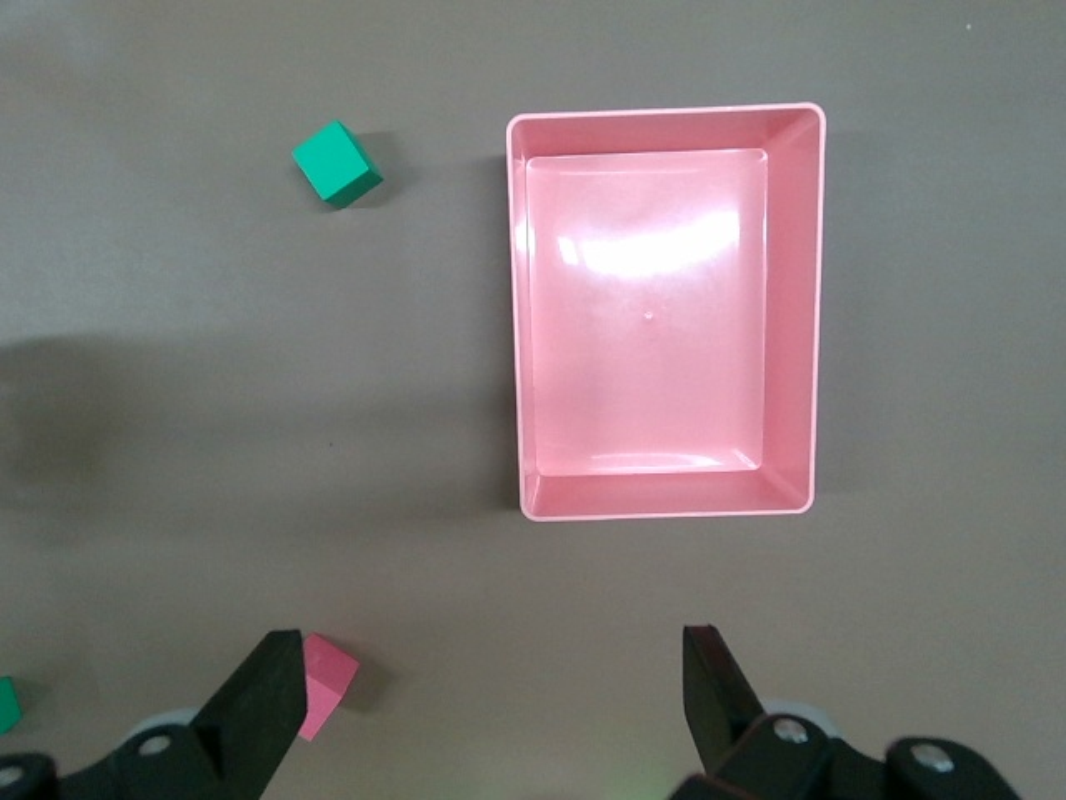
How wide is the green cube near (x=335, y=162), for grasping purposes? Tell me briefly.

Just about 53 millimetres.

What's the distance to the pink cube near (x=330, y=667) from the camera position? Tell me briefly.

I'd say 634 millimetres.

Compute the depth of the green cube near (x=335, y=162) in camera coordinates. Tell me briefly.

Around 542 millimetres.

